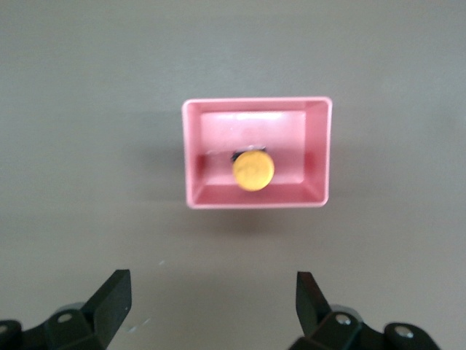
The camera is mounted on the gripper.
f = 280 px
the pink bin at [193, 153] separation from fingertips (mm): 165
Wrist camera up/down from the gripper axis toward the yellow cap at [253, 170]: up
gripper lateral delta to the yellow cap at [253, 170] (mm): right 30
the yellow cap at [253, 170] depth along approach from the gripper tips (mm): 117
